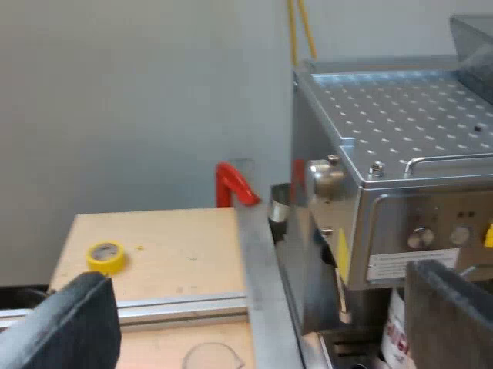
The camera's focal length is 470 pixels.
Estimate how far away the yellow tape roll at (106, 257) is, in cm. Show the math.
True span ≈ 5.6 cm
Opposite edges: (86, 258), (125, 258)
Span in the image = 125 - 86 = 39 px
Depth = focal length × true span / span in the image = 470 × 5.6 / 39 = 67.5 cm
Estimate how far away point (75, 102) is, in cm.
103.3
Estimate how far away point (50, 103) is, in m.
1.030
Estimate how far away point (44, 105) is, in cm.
103.3
